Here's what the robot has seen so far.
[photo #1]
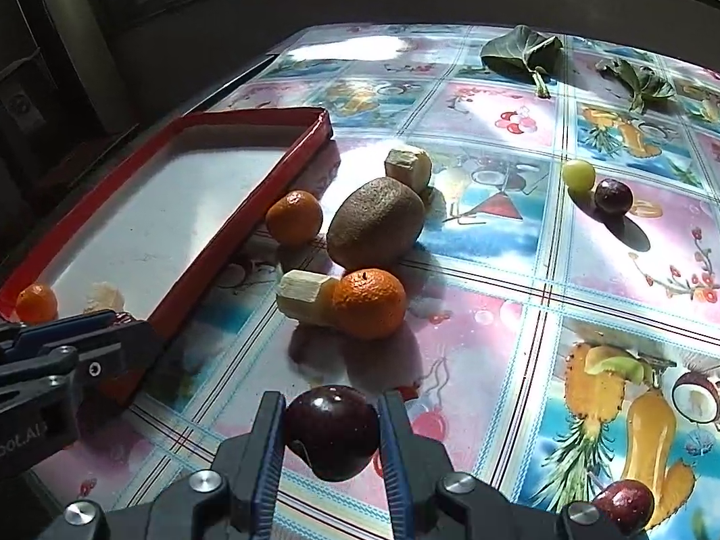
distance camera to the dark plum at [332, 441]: 0.103 m
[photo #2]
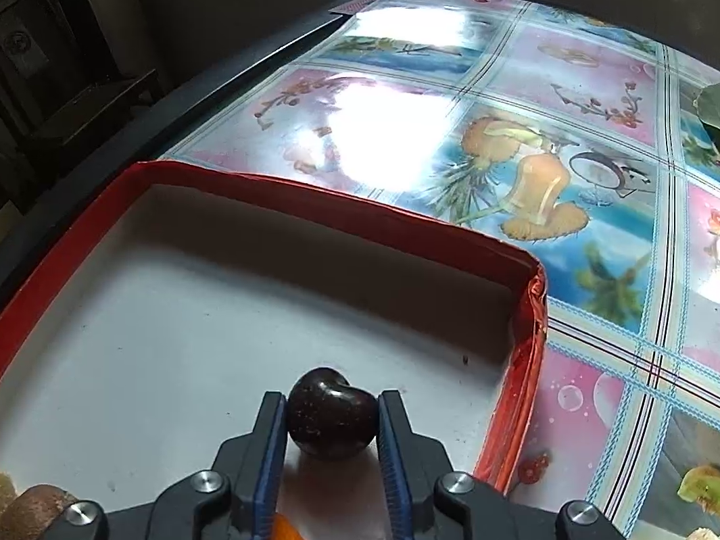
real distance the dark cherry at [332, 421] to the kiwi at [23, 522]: 0.096 m
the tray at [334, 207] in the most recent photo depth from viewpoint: 0.155 m
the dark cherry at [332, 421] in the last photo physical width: 0.026 m
